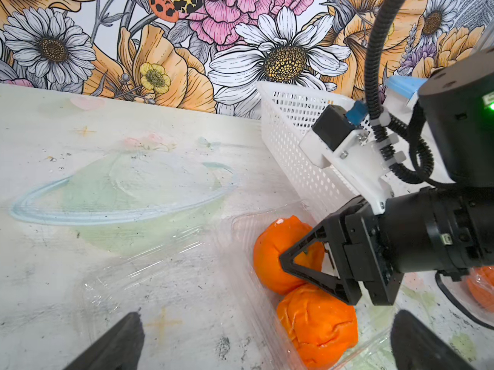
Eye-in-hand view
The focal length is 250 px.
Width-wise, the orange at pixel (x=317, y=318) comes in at 5.8 cm.
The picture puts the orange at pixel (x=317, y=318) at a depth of 21.0 cm.
